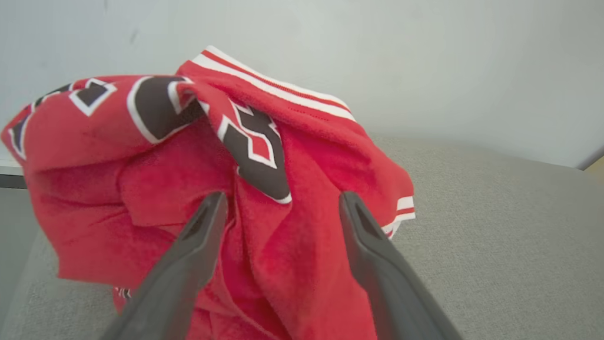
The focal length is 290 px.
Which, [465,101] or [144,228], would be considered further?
[465,101]

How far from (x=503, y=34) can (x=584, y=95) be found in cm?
26.6

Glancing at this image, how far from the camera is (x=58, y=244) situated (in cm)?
10.3

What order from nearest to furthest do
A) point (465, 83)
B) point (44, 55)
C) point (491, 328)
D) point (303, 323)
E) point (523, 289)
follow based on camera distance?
point (303, 323), point (491, 328), point (523, 289), point (44, 55), point (465, 83)

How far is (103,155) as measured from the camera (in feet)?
0.327

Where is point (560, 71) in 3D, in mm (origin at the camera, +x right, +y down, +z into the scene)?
(451, -172, 509)

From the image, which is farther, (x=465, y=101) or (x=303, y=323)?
(x=465, y=101)

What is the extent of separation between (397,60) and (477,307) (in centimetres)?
36.7

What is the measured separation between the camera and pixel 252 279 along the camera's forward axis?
0.113 m

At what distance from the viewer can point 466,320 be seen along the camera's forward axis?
208mm

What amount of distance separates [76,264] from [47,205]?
25mm

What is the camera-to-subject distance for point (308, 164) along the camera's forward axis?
12.2 cm

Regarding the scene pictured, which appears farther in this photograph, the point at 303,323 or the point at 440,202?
the point at 440,202

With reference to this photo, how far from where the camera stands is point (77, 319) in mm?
152

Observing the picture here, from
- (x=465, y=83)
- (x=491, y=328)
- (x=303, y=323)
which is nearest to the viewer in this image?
(x=303, y=323)

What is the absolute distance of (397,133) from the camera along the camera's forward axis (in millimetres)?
561

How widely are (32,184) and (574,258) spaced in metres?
0.468

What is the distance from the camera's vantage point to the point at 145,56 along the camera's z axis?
40.4 cm

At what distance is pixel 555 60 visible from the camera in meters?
0.493

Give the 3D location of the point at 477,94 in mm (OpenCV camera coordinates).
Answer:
(309, -133, 522)

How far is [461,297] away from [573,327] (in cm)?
11.5

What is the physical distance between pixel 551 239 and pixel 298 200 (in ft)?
1.191

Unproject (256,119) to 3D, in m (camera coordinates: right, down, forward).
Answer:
(-0.018, -0.020, 0.116)
